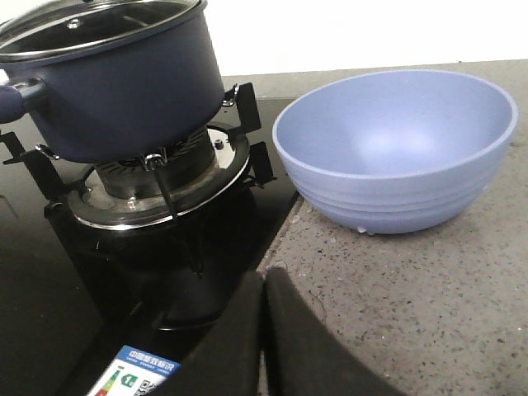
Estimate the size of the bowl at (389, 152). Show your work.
Physical size ≈ 12.2 cm
Edges: (284, 163), (509, 140)
Size in the image = sqrt((509 - 284)^2 + (163 - 140)^2) = 226 px
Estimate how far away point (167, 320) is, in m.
0.247
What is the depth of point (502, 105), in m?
0.249
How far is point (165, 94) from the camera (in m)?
0.289
